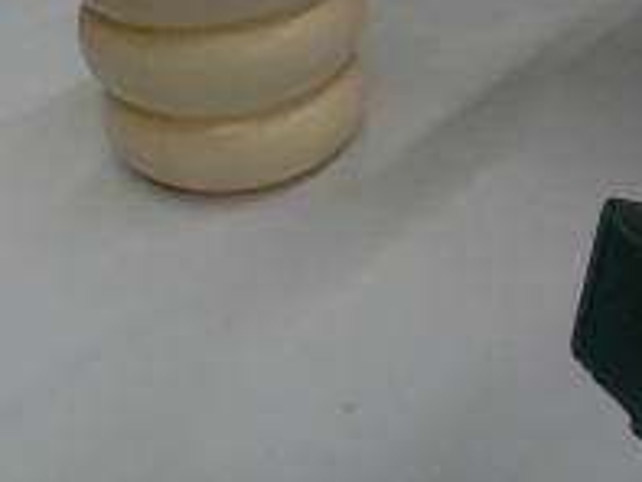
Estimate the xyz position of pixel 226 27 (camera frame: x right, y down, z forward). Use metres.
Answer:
(-0.030, -0.065, 0.217)

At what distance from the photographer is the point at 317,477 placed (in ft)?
0.596

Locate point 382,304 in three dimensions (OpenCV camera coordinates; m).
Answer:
(0.018, 0.020, 0.223)

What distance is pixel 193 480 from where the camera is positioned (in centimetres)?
18.1

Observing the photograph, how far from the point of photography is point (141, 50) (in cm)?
22.1

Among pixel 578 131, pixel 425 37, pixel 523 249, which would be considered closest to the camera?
pixel 523 249

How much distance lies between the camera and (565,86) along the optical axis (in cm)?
30.5

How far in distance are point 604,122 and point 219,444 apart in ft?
0.636

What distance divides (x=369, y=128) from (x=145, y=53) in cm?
10.3

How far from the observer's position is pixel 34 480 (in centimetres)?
18.1

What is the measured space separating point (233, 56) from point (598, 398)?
0.143 metres

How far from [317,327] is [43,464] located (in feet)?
0.291

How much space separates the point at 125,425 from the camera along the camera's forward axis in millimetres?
193

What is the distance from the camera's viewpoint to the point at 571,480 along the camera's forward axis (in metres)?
0.181

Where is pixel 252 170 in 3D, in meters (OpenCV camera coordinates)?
(-0.025, -0.025, 0.249)

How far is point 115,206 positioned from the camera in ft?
0.858

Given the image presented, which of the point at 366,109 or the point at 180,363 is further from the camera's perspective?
the point at 366,109

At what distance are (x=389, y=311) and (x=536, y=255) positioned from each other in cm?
5.2

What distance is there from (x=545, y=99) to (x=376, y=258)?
0.113 metres

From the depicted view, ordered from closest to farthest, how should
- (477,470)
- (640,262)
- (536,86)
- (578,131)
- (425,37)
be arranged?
(640,262)
(477,470)
(578,131)
(536,86)
(425,37)

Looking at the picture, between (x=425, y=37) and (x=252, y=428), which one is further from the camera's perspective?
(x=425, y=37)

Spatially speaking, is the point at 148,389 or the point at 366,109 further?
the point at 366,109

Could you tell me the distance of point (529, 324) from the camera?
0.217m
